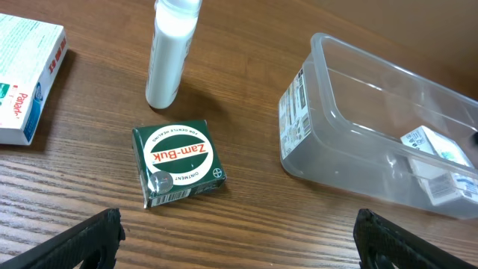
1. With the gripper opened to 30 millimetres, will the green Zam-Buk box at (180, 167) fit between the fingers?
No.
2. What's the spatial distance between the green Zam-Buk box at (180, 167) and the white bottle at (176, 11)?
Approximately 116 millimetres.
